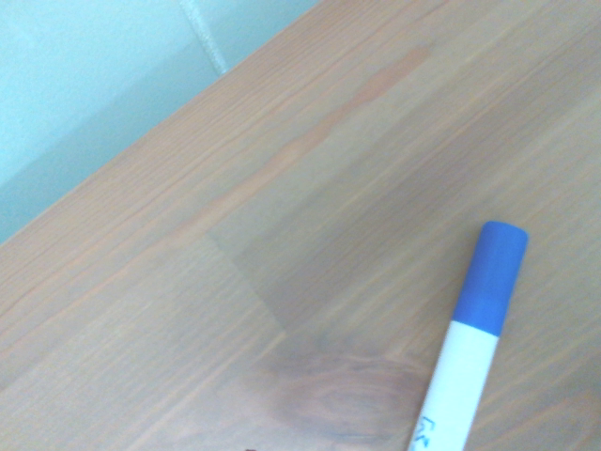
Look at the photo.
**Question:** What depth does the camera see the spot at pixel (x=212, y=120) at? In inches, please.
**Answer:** approx. 8.8in

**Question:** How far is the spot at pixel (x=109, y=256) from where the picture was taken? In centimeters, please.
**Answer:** approx. 21.7cm

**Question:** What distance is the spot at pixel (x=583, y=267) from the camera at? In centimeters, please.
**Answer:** approx. 21.1cm

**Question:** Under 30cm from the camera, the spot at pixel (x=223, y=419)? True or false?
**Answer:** true

